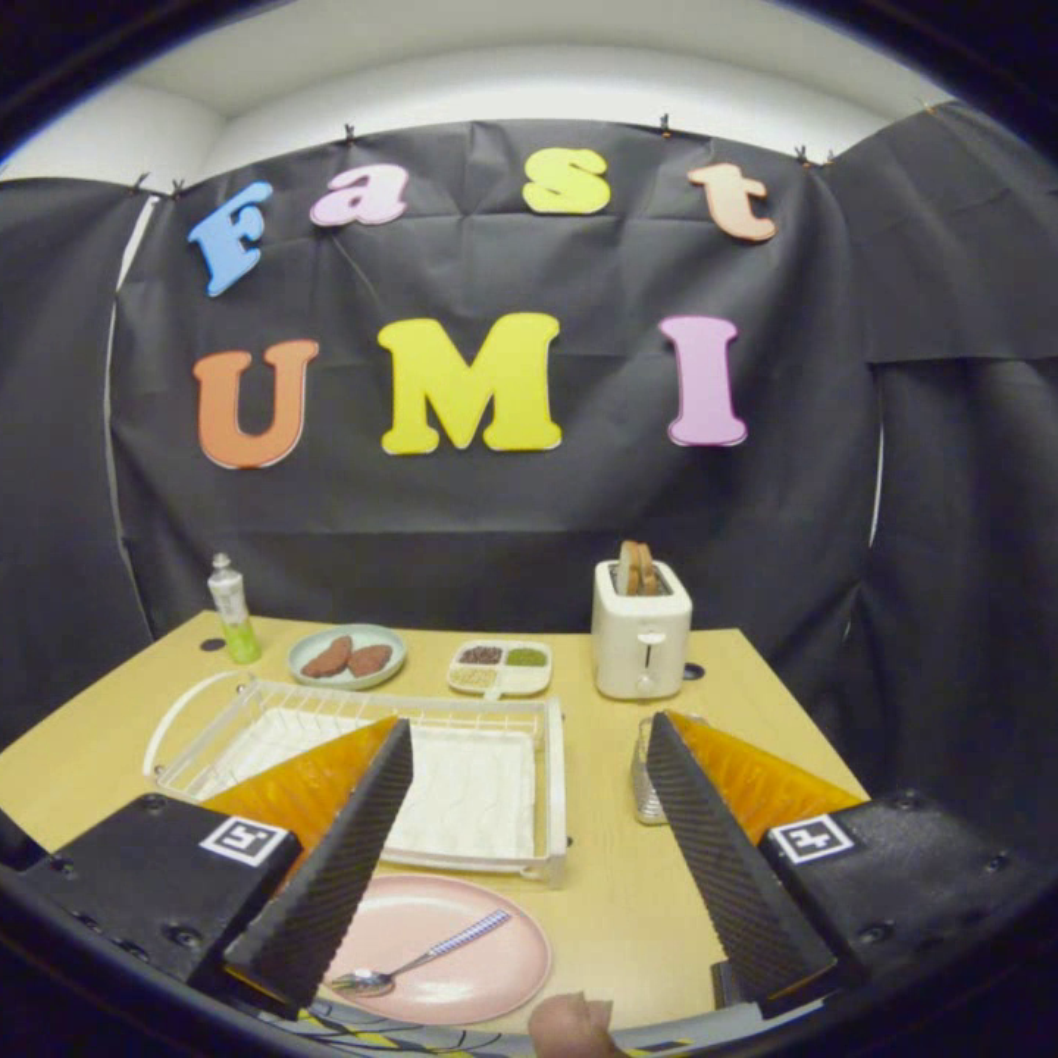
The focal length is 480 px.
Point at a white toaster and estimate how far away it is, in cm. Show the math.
Position in the image: (641, 628)
Edges: (592, 630), (688, 630)
Size in pixels = 688 - 592 = 96 px
Real size ≈ 13.1 cm
Distance = focal length × real size / size in pixels = 480 × 13.1 / 96 = 65.5 cm
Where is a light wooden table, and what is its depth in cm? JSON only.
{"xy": [609, 882], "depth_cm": 30.2}
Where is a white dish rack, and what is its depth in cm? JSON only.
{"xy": [475, 786], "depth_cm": 44.0}
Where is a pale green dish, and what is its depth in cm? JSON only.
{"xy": [347, 682], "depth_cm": 63.5}
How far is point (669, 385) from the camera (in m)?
0.851
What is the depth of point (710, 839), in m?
0.080
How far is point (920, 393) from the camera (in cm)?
65.8
